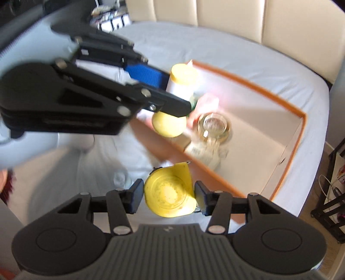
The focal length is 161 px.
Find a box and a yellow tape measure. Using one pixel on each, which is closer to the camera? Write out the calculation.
Box: at (287, 103), depth ≈ 24.8 cm
Yellow tape measure: at (170, 194), depth ≈ 12.3 cm
Comparison: 12.3 < 24.8
Answer: yellow tape measure
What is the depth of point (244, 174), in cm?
31.1
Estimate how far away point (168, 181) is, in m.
0.127
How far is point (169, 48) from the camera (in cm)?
71.6
